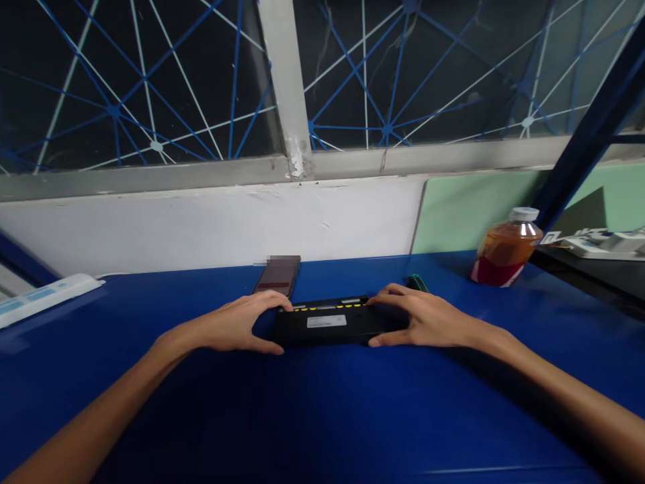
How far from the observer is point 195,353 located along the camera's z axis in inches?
9.42

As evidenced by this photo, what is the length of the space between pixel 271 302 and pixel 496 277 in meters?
0.379

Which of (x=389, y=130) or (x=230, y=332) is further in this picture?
(x=389, y=130)

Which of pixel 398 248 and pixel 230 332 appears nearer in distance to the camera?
pixel 230 332

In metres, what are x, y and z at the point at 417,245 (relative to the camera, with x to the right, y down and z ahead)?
(0.228, 0.010, 0.499)

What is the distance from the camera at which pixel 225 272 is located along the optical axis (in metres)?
0.446

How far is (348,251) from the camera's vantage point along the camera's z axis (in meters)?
0.506

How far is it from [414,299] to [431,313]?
27mm

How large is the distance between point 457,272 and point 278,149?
513 mm

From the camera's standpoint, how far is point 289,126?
0.381m

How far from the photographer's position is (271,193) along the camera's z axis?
0.397 metres

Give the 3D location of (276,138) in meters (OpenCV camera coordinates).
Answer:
(-0.092, -0.275, 0.407)

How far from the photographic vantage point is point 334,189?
0.403 metres

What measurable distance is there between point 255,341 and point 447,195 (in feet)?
1.514

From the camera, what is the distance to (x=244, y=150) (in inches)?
16.50

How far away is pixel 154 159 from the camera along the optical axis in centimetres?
42.6

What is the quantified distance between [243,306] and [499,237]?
40.5cm

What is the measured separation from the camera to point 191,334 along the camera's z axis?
8.85 inches

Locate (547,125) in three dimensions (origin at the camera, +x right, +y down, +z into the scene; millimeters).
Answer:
(493, -337, 444)

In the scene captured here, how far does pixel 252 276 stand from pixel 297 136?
37.8 centimetres
